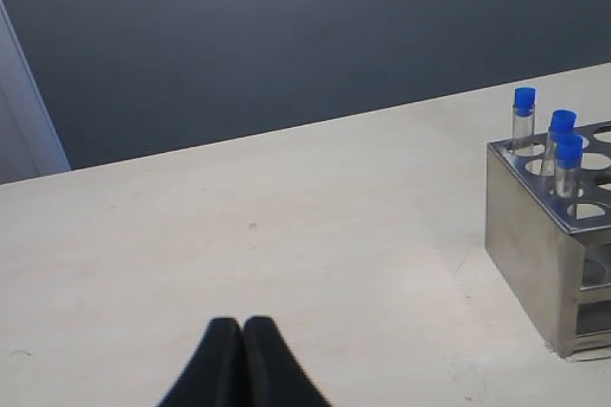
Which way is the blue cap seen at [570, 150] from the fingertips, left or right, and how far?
right 178 millimeters
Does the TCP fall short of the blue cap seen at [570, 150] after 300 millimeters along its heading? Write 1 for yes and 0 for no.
0
